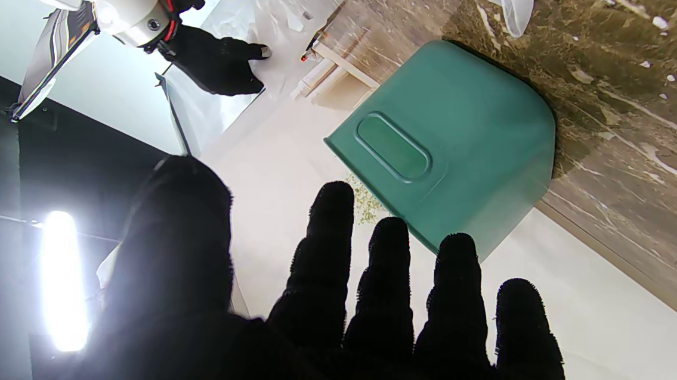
Operator: Does the camera see point 552,264 at a greater distance than point 410,99? (yes/no)
Robot: Yes
Operator: the depth at point 345,128? Use mm. A rough figure will do.
Robot: 295 mm
Operator: Which is further into the scene, point 312,181 or point 16,309?
Robot: Point 16,309
Operator: Is point 457,171 more distant from the camera than 100 mm? (yes/no)
Robot: Yes
Operator: Point 457,171 is how far from point 410,99? Use mm. A rough figure will do.
Robot: 76 mm
Operator: Report the depth value at point 23,44. Use mm. A rough figure will do.
Robot: 2449 mm
